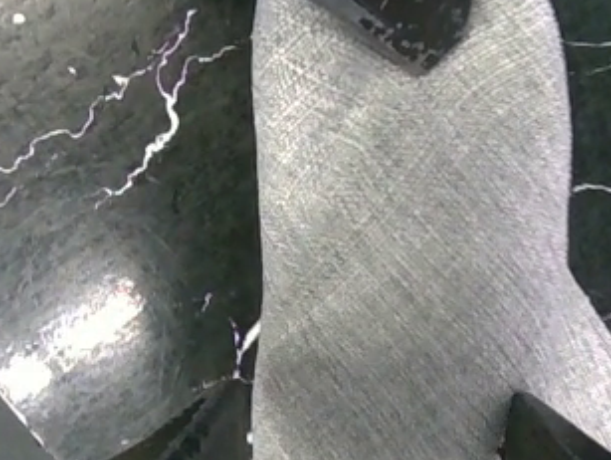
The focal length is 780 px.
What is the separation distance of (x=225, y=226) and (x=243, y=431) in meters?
0.045

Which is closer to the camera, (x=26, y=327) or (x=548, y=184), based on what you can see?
(x=548, y=184)

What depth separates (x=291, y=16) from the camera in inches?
5.68

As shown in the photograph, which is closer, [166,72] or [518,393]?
[518,393]

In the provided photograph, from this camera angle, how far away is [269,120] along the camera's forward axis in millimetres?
149

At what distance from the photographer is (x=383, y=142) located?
0.461ft

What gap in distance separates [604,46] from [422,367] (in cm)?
8.6

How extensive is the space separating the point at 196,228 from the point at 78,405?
0.161 ft

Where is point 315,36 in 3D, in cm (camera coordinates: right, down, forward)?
(0.2, -3.4, 14.3)

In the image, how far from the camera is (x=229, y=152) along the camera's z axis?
6.78 inches

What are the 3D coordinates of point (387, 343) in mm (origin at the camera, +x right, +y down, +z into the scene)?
(15, 21, 143)

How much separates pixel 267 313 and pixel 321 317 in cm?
1.4

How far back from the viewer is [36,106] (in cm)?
16.8

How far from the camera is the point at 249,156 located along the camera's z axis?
0.566 feet

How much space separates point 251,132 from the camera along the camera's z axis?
17.2cm

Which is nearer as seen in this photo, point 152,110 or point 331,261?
point 331,261

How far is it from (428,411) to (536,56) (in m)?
0.068

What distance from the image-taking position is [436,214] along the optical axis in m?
0.140

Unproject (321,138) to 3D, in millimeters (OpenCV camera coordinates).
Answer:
(3, -16, 143)

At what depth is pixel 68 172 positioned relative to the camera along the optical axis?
0.170 m

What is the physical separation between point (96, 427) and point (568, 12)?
141 mm
